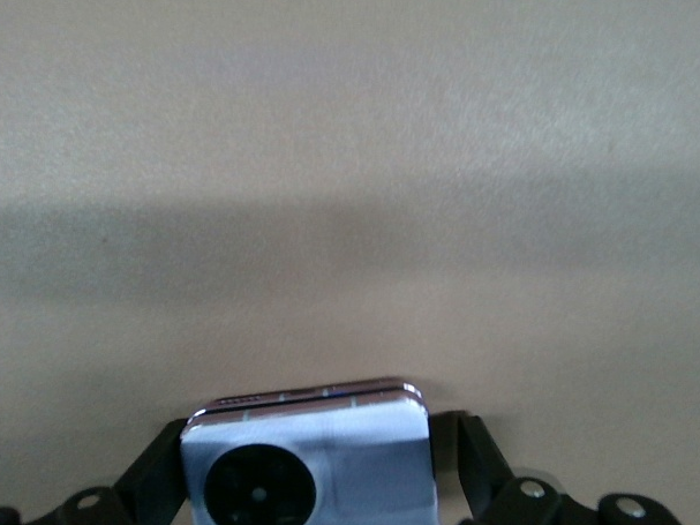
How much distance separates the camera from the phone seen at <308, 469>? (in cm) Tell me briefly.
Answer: Around 12.7 cm.
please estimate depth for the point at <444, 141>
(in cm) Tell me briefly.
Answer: Around 13.1 cm.
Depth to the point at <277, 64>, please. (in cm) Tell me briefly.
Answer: Approximately 12.6 cm.
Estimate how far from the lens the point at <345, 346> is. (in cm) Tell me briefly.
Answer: Looks like 13.9 cm.
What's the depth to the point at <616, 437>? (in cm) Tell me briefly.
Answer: It's 14.6 cm away.
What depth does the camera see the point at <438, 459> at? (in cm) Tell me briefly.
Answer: Close to 14.6 cm.
